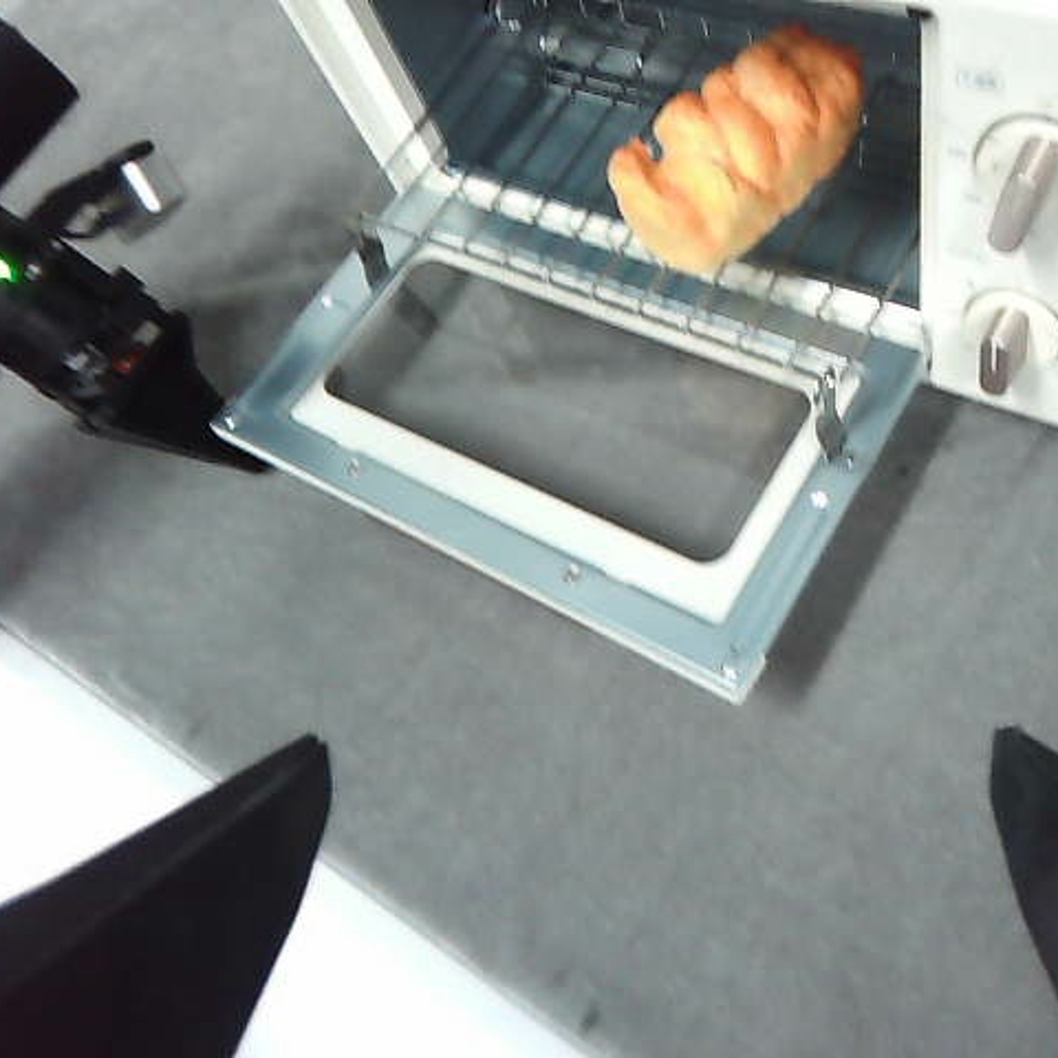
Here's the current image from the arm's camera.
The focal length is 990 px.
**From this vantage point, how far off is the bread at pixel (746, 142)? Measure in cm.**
approx. 36.4 cm

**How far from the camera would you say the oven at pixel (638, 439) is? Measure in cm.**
approx. 47.1 cm

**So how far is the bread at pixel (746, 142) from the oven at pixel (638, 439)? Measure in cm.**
approx. 15.2 cm

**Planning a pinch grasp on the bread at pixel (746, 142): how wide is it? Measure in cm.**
approx. 5.6 cm

